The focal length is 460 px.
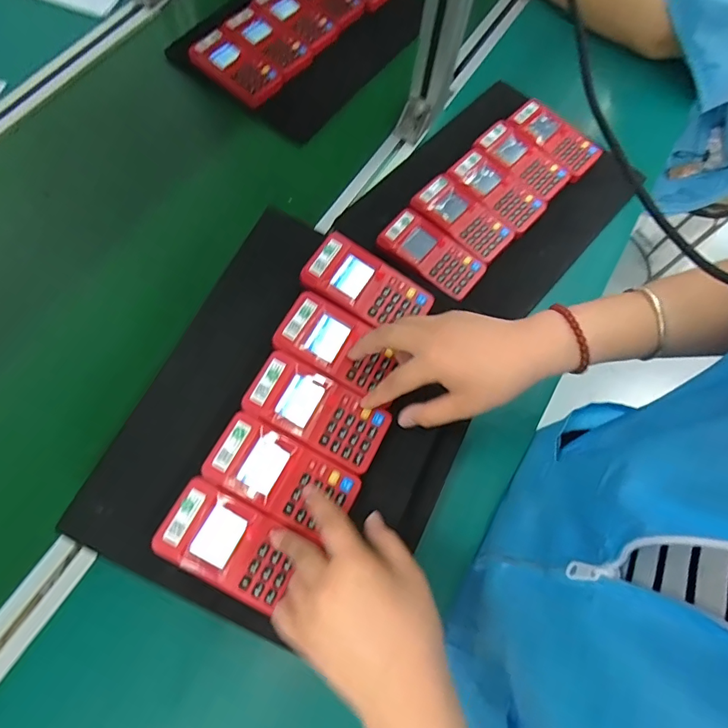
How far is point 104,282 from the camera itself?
78.5 cm

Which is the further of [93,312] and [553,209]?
[93,312]

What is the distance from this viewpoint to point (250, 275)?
481mm

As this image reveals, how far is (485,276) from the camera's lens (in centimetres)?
54.0

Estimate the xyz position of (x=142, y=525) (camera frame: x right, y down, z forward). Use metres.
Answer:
(-0.198, 0.145, 0.414)

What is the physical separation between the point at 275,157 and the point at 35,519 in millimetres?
665

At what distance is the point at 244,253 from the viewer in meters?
0.473

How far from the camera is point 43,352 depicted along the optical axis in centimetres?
76.0

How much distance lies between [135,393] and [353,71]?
0.652 meters

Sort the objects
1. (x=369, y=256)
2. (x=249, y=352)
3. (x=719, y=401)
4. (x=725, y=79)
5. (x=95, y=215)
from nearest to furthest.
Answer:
(x=719, y=401)
(x=369, y=256)
(x=249, y=352)
(x=725, y=79)
(x=95, y=215)

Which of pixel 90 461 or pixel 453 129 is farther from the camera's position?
pixel 90 461

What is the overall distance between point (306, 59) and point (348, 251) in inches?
14.61

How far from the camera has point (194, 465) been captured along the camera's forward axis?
464 mm

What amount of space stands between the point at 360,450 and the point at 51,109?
2.270 feet

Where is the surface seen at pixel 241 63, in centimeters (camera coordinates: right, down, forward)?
(-16.4, -40.2, 62.0)

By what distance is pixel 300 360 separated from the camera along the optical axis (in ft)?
1.348

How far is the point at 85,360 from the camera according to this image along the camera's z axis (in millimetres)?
790

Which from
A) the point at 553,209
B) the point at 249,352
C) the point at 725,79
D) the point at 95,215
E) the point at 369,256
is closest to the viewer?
the point at 369,256

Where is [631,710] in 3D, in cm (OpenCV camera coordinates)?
(12.4, 16.1, 21.5)

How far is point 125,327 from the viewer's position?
809 mm

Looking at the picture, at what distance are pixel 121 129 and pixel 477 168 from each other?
1.762 ft

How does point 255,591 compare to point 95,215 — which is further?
point 95,215

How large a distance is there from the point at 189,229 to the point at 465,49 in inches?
24.87
